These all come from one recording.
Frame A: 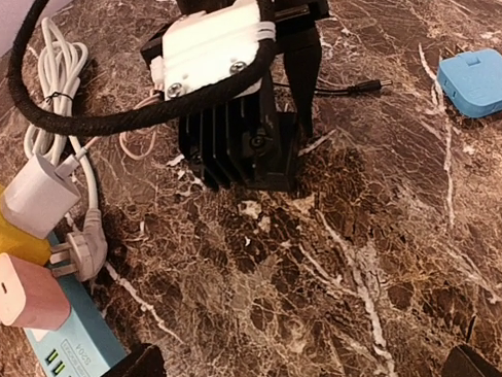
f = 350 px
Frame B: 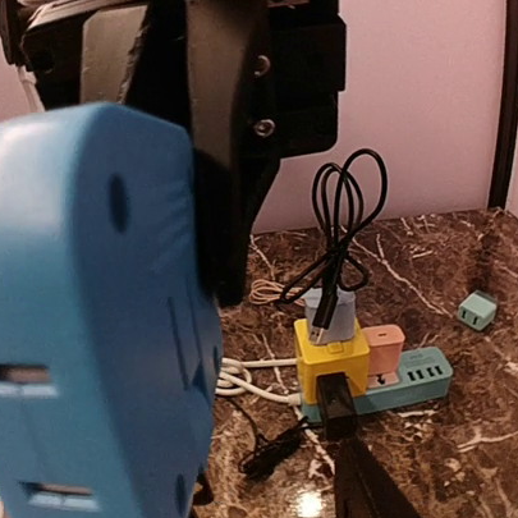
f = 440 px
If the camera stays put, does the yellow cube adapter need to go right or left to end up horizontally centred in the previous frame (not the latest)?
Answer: right
